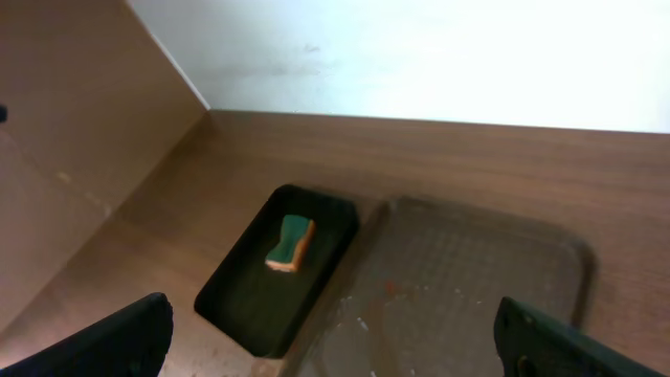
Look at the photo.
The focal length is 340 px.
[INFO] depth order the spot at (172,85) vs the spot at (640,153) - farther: The spot at (172,85).
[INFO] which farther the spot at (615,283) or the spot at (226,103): The spot at (226,103).
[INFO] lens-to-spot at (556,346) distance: 7.0 centimetres.
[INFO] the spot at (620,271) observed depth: 39.5 centimetres.
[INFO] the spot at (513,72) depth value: 52.7 centimetres.
